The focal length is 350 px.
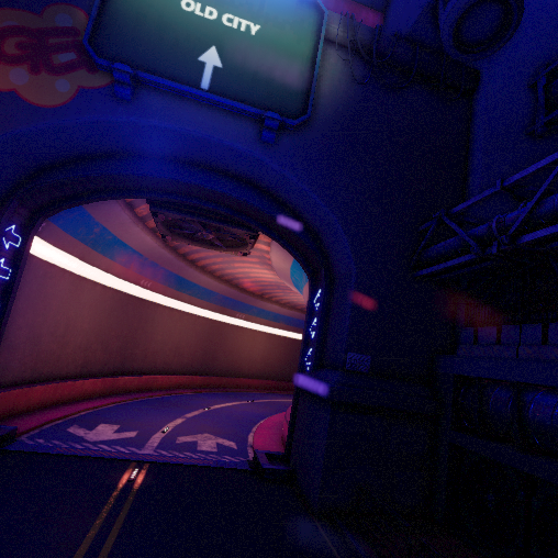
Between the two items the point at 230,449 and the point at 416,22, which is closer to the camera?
the point at 416,22

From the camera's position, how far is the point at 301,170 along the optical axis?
13.6m

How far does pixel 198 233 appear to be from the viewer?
20.8m

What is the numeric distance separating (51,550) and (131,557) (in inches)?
65.8

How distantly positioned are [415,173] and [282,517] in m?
13.7

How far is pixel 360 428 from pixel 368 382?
159 cm

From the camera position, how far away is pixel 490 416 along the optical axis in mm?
10489

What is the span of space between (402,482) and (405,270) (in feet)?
25.3

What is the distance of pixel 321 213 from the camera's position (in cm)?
1407

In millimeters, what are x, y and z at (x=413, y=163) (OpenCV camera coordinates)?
(5702, -4856, 14688)

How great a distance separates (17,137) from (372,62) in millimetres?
13284

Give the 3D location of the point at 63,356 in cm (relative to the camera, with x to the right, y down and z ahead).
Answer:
(-1287, 469, 2171)

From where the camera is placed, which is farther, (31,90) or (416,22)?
(416,22)

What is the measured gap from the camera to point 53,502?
976 centimetres

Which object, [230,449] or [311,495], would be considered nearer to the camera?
[311,495]

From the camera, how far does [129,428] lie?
1832cm

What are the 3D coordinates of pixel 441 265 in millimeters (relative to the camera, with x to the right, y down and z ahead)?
(5719, -468, 12063)

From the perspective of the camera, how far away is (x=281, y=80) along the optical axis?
1333 cm

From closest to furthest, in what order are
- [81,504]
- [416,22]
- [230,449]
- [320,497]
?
[81,504] → [320,497] → [416,22] → [230,449]

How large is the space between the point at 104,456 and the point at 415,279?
45.6ft

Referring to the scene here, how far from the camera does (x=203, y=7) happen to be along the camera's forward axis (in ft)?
43.3

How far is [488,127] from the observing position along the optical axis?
47.9 ft

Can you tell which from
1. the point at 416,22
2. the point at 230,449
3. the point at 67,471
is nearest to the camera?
the point at 67,471
